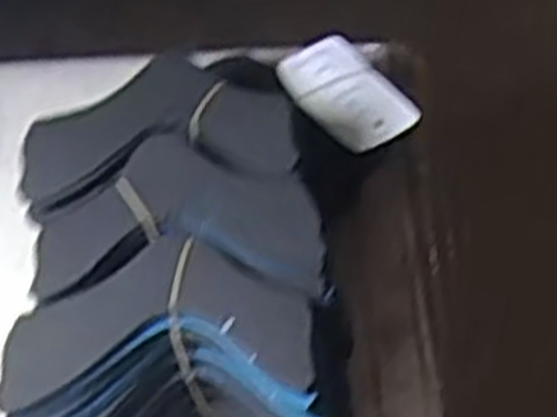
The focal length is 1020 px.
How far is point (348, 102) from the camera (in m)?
0.69
